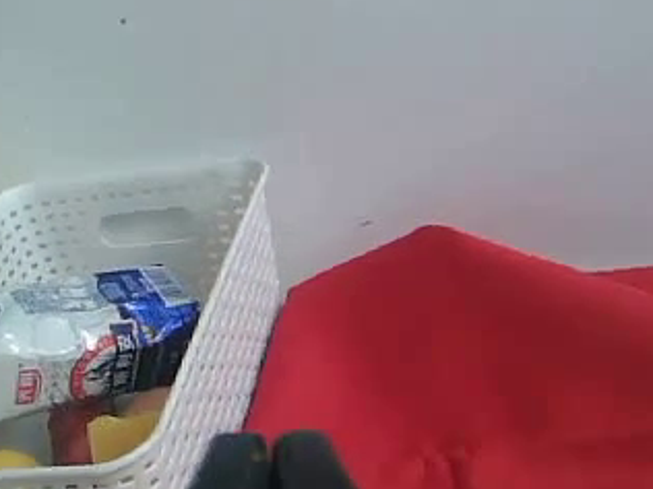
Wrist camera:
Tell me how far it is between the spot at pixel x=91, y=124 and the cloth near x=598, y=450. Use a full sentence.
From the spot at pixel x=91, y=124 to the cloth near x=598, y=450 it is 28.2 cm.
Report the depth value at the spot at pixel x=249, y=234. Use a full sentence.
The spot at pixel x=249, y=234 appears at a camera distance of 44.3 cm.
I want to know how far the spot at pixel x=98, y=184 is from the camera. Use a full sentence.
The distance from the camera to the spot at pixel x=98, y=184 is 50.9 cm.
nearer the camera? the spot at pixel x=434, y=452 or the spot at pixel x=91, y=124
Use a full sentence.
Of the spot at pixel x=434, y=452 and the spot at pixel x=91, y=124, nearest the camera position is the spot at pixel x=434, y=452.
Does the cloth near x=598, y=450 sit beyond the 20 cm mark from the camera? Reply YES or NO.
YES
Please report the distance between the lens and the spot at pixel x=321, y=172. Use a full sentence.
From where the picture was taken, the spot at pixel x=321, y=172 is about 49.3 cm away.
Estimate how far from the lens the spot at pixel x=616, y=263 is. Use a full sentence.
The camera sees the spot at pixel x=616, y=263 at a depth of 49.6 cm.
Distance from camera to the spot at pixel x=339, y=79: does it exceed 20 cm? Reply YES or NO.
YES
